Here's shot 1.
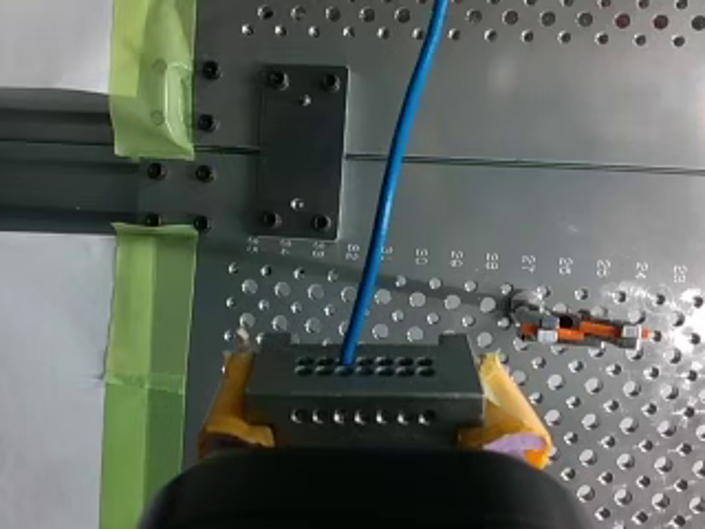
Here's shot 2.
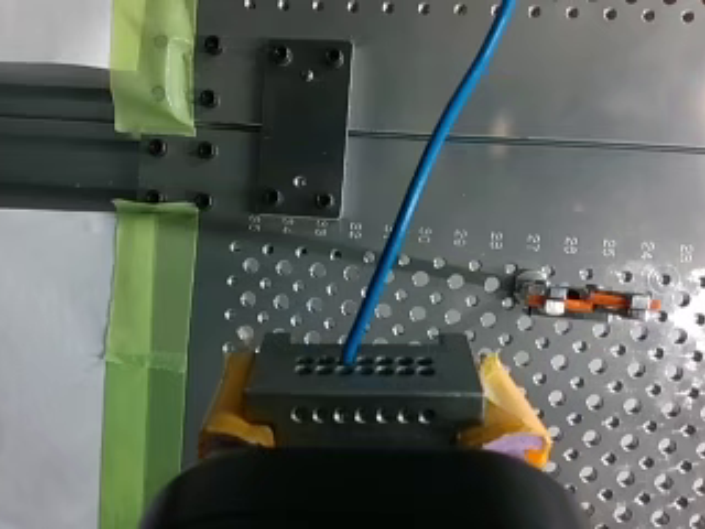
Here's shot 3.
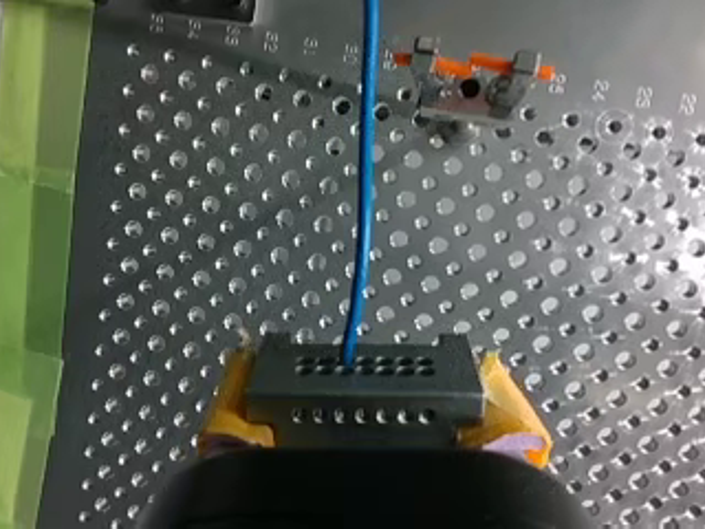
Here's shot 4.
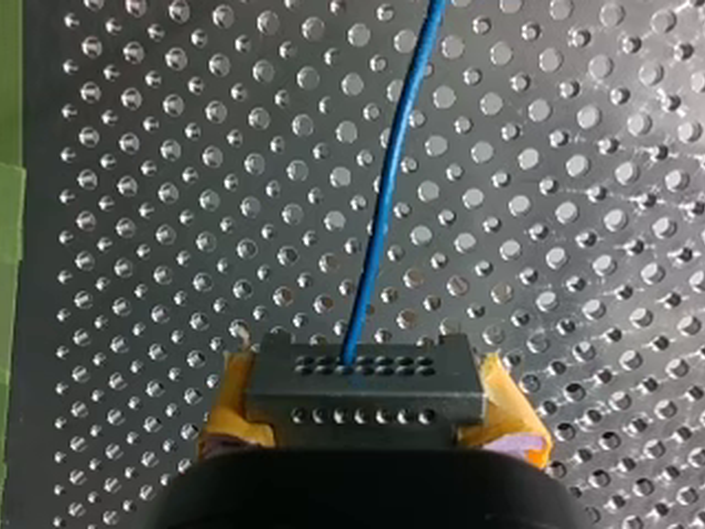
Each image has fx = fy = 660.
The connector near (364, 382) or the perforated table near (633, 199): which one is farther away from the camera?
the perforated table

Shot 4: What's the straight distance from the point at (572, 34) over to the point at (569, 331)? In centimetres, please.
~12.7 centimeters

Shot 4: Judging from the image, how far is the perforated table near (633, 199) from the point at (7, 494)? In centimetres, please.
~35.5 centimeters

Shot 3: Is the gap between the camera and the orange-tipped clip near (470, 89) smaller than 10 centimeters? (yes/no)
no

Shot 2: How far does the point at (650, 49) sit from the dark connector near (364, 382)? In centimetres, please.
~32.1 centimeters

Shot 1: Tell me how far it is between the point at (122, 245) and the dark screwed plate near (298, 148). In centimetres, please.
~12.3 centimeters

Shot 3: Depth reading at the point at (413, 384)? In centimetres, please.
~11.6 centimeters

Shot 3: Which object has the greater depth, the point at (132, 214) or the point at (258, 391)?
the point at (132, 214)

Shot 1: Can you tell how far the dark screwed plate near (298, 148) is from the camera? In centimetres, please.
~38.6 centimeters

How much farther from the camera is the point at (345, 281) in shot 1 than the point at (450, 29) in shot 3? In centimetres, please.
6.5 centimeters

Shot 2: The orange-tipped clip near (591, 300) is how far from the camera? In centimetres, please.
~21.1 centimeters

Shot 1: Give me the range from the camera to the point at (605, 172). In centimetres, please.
~36.8 centimeters

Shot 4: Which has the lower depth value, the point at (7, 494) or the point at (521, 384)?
the point at (521, 384)

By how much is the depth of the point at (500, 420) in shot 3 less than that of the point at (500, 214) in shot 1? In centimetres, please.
26.0 centimeters

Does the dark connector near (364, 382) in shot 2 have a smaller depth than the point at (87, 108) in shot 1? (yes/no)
yes

